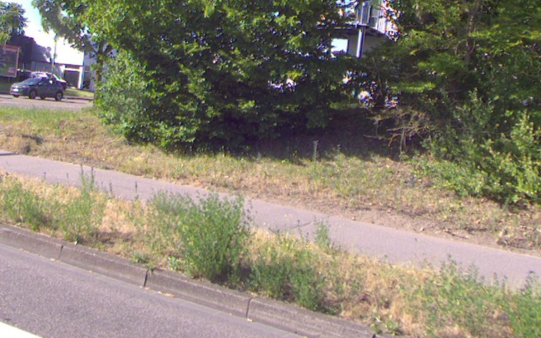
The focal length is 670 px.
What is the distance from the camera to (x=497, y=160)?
10.0 m

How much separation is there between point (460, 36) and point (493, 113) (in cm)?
123

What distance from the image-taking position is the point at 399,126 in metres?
11.8

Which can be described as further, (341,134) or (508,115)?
(341,134)

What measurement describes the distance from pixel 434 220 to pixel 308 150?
3.17m

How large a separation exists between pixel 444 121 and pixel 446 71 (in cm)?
94

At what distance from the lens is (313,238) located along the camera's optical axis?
788cm

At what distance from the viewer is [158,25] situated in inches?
463

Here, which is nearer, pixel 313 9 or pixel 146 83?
pixel 313 9

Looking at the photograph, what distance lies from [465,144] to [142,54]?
18.5 feet

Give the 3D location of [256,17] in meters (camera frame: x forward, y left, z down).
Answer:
(10.90, 0.23, -2.40)

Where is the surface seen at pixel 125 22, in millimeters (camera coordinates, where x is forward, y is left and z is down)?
(11641, 2610, -2525)

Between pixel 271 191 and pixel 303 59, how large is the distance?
9.26 ft

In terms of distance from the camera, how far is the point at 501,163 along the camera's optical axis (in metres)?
10.2

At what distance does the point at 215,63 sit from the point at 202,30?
73cm

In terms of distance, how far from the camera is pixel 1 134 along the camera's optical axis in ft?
43.5

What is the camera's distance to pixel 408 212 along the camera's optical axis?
959 cm

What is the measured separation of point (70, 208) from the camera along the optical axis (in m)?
7.58

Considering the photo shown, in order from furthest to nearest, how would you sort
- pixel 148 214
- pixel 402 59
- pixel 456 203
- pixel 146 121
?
1. pixel 146 121
2. pixel 402 59
3. pixel 456 203
4. pixel 148 214

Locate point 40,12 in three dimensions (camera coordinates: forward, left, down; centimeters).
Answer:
(2960, 1066, -697)

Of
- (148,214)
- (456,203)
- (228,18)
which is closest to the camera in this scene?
(148,214)

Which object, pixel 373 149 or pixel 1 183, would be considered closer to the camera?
pixel 1 183

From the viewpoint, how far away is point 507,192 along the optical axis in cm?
999
